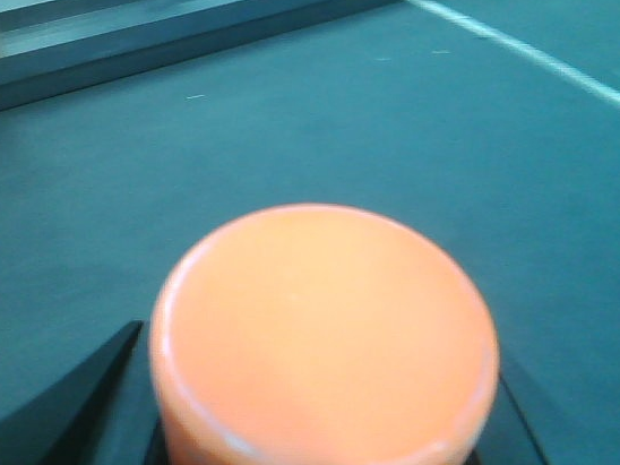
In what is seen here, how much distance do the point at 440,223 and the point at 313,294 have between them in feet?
1.779

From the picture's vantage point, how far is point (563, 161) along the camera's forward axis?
69.4 centimetres

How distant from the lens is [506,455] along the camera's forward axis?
0.090 m

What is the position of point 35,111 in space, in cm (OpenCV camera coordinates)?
(-39.8, -17.6, 80.0)

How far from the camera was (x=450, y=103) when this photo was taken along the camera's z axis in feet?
2.604

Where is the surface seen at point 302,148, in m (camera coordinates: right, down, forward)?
(-0.009, -0.109, 0.724)

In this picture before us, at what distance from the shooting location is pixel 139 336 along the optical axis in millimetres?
119

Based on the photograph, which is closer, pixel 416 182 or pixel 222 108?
pixel 416 182

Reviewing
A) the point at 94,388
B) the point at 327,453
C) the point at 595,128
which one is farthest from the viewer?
the point at 595,128

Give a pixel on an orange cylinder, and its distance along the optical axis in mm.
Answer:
[324, 323], 92 mm

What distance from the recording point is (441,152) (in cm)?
71.4

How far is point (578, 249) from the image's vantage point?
1.916 feet

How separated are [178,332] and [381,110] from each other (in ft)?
2.407

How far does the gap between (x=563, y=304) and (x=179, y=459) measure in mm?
516

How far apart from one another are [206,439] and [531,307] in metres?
0.508

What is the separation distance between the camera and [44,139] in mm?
746

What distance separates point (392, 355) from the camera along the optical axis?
88 mm

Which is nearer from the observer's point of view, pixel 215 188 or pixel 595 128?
pixel 215 188
